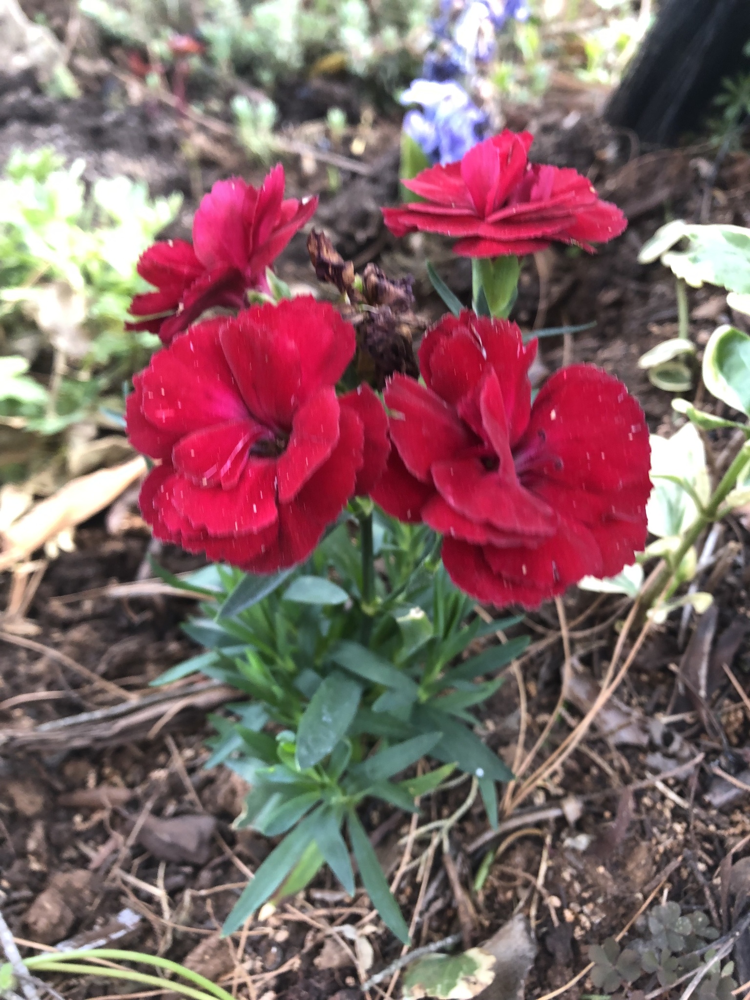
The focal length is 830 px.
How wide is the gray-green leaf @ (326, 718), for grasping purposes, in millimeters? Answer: ~10 millimeters.
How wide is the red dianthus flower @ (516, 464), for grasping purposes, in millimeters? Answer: ~48 millimeters.
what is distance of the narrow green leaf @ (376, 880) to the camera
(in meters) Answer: ~0.190 meters.
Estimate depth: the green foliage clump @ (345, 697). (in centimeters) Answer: ~18.8 centimeters.
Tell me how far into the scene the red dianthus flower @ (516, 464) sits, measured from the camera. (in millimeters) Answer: ~140 millimeters.
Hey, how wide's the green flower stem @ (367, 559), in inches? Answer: ~0.1 inches.
